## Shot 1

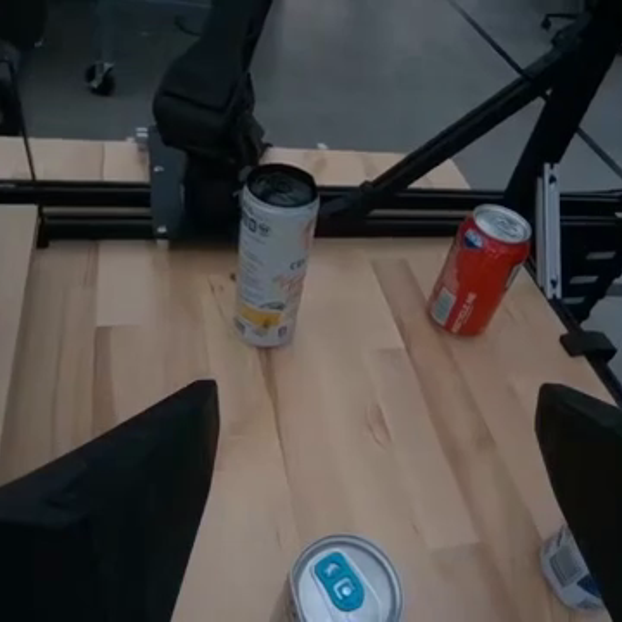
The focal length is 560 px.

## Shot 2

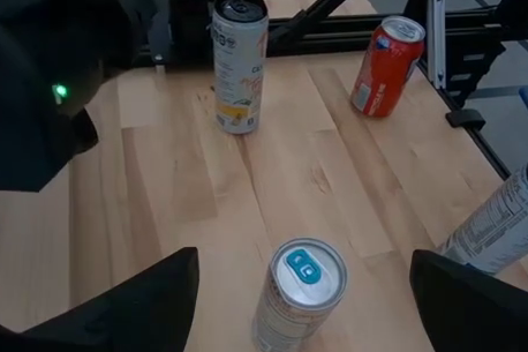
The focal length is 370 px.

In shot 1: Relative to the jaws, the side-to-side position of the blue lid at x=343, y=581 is 1 cm left.
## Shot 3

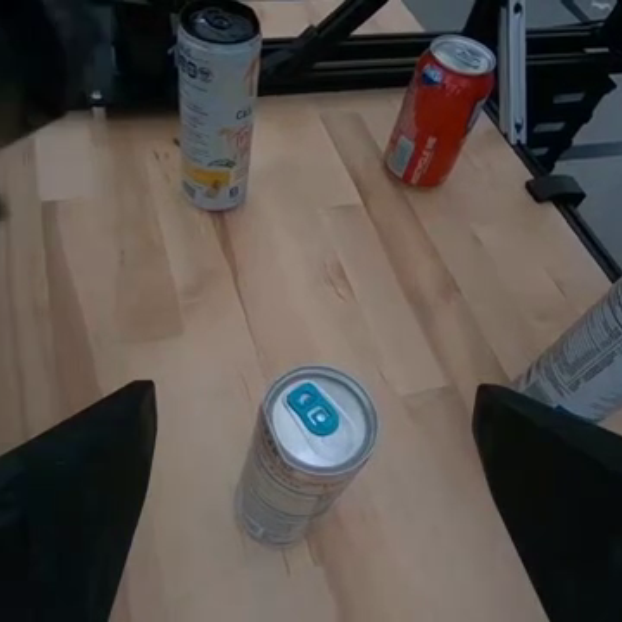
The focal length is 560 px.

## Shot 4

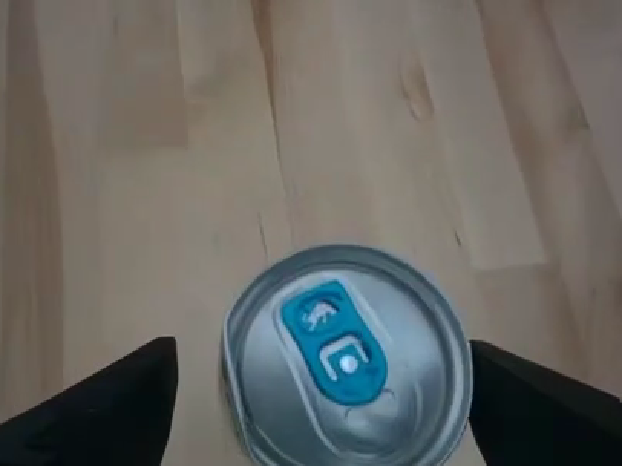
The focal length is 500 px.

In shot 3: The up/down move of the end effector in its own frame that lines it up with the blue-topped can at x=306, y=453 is 8 cm down.
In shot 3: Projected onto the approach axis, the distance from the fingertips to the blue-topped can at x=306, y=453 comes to 11 cm.
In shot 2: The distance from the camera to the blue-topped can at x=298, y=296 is 24 cm.
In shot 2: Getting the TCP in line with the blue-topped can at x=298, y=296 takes 0 cm left and 8 cm down.
